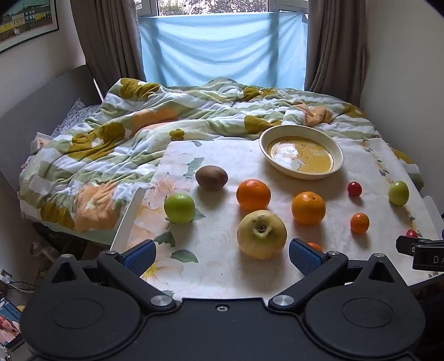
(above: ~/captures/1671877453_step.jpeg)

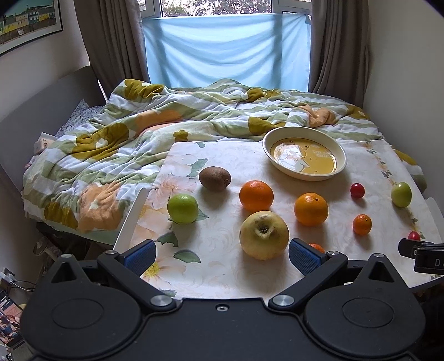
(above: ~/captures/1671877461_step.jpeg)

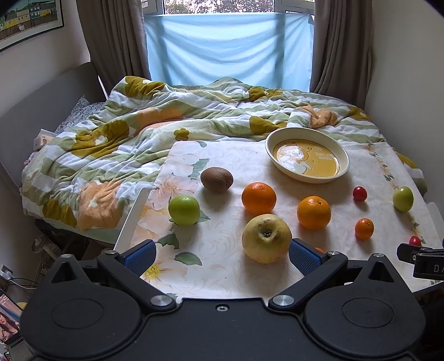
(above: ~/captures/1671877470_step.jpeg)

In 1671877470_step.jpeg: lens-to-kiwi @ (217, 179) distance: 36.6 cm
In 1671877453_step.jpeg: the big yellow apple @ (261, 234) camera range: 26.3 cm
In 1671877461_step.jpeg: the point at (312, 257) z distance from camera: 10.6 cm
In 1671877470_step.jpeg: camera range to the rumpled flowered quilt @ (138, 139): 88.6 cm
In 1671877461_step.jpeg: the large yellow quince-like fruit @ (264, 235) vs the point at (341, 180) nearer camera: the large yellow quince-like fruit @ (264, 235)
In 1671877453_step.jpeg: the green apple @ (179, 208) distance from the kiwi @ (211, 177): 8.6 cm
